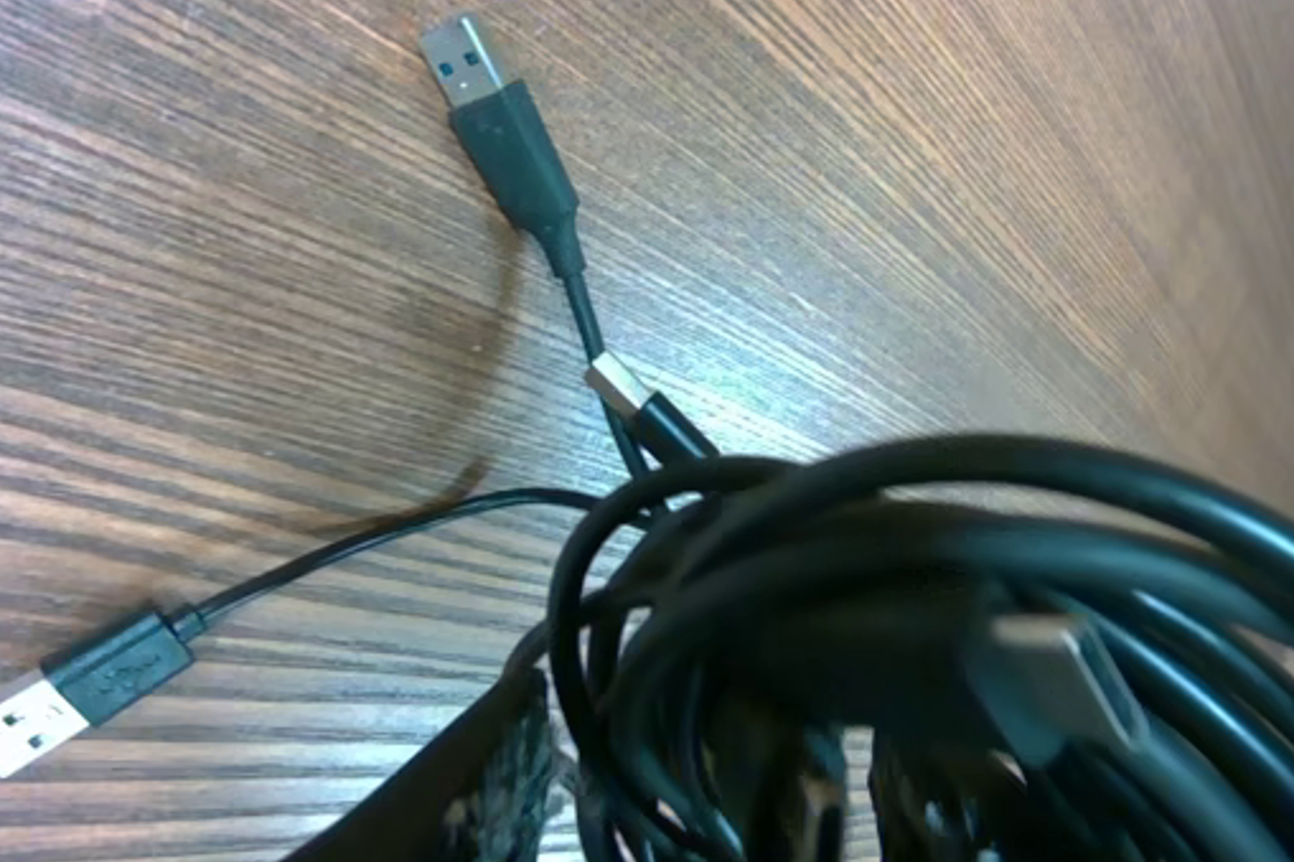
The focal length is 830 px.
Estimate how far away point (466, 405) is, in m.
0.168
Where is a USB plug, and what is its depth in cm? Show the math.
Pixel: (108, 670)
Endpoints: (57, 651), (102, 721)
Apparent size = sqrt((102 - 57)^2 + (721 - 651)^2) = 83 px
True size: about 1.4 cm
Distance = focal length * true size / apparent size = 830 * 1.4 / 83 = 14.0 cm
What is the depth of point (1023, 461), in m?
0.078
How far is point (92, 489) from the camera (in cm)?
13.0
